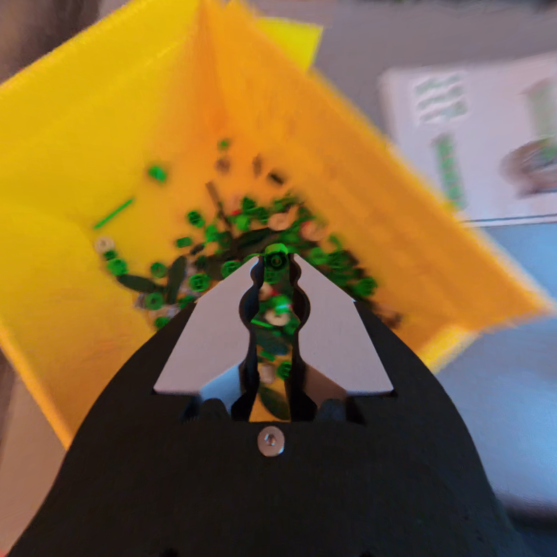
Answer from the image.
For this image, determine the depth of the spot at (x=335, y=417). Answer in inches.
2.3 in
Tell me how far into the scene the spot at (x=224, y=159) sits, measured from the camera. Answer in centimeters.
23.2 cm
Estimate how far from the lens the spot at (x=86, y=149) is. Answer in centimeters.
17.7 cm
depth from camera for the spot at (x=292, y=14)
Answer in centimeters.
26.1 cm
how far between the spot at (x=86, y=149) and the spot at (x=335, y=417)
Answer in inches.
9.4 in
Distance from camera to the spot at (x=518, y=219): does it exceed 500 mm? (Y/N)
N
